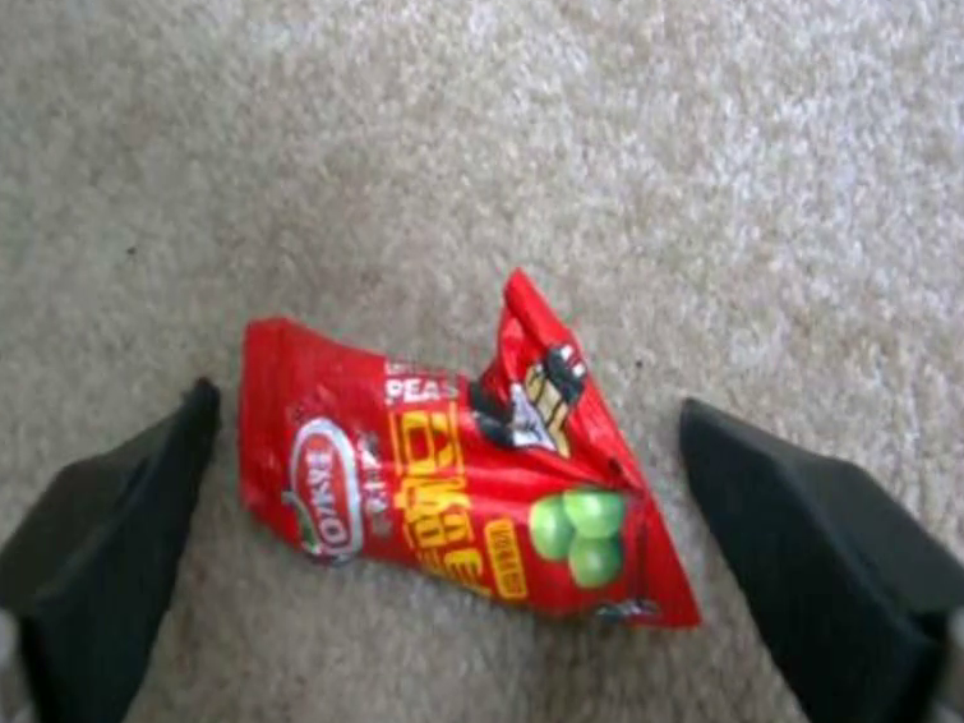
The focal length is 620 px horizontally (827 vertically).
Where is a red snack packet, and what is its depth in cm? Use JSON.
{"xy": [456, 505], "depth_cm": 10.2}
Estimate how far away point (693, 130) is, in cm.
15.0
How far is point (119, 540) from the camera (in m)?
0.089
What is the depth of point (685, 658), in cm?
11.6
